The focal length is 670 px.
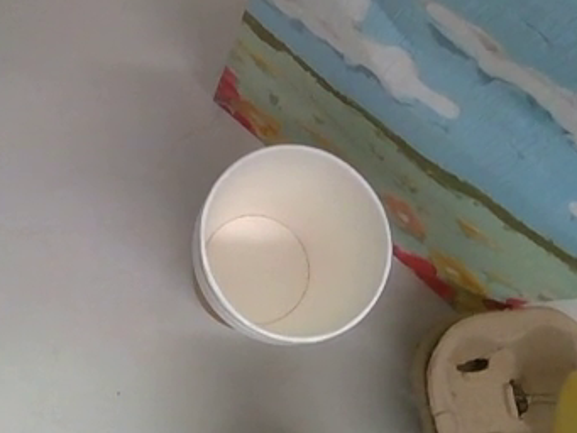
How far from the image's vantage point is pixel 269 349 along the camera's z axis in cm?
40.4

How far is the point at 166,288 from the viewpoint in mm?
395

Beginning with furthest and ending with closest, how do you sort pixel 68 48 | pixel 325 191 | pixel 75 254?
pixel 68 48 → pixel 75 254 → pixel 325 191

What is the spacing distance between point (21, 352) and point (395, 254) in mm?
233

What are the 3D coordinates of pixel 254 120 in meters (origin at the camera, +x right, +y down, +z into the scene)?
(-0.022, -0.060, 0.414)

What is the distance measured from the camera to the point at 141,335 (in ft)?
1.261

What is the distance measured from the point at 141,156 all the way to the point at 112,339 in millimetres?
112

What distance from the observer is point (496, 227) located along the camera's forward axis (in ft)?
1.048

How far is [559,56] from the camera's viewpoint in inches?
8.38

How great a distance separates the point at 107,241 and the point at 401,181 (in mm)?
174

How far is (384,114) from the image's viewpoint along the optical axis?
0.306 m

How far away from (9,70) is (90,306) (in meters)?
0.158

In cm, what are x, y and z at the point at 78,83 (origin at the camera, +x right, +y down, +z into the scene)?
(-13.4, -8.4, 40.8)

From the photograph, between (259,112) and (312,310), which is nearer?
(312,310)

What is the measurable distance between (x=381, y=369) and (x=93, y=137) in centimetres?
22.6

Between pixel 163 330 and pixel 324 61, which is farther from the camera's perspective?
pixel 163 330

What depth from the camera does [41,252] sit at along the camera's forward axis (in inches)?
14.92

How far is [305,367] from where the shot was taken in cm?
40.7

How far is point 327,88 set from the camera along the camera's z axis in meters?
0.323

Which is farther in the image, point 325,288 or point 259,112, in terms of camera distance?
point 259,112

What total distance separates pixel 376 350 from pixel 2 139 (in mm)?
262

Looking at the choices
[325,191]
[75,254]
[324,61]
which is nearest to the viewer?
[324,61]

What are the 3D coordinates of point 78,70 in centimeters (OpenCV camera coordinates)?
(-13.5, -9.4, 41.0)
